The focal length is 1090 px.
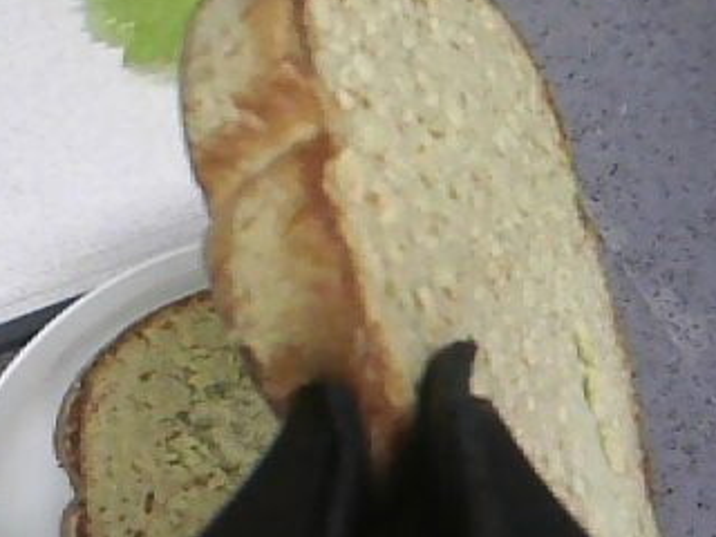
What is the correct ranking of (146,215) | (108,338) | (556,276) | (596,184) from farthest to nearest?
1. (596,184)
2. (146,215)
3. (108,338)
4. (556,276)

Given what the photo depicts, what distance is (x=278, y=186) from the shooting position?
0.399 ft

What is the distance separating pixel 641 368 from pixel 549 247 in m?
0.193

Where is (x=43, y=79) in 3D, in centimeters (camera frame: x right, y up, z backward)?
(-9.3, 5.6, -32.9)

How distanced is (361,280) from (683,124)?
32.0cm

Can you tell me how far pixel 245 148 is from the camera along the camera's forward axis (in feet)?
0.411

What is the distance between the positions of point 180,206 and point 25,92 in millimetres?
56

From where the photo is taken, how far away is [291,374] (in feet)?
0.393

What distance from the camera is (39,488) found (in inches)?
10.91

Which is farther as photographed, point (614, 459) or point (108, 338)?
point (108, 338)

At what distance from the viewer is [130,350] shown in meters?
0.284

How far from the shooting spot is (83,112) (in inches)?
12.91

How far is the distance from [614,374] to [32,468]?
158mm

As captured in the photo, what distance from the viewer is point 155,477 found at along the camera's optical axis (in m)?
0.272

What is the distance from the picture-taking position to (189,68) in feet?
0.437

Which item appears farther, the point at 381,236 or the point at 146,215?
the point at 146,215

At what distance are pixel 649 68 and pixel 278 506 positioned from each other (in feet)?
1.172

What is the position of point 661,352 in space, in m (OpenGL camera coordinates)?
(0.100, -0.028, -0.358)

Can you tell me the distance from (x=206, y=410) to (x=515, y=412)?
0.500 ft

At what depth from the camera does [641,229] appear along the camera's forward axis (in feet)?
1.242

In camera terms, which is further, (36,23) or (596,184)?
(596,184)

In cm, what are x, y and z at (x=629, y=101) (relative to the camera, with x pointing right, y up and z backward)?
(10.2, 6.2, -40.4)

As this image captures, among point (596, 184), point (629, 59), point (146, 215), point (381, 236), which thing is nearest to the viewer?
point (381, 236)
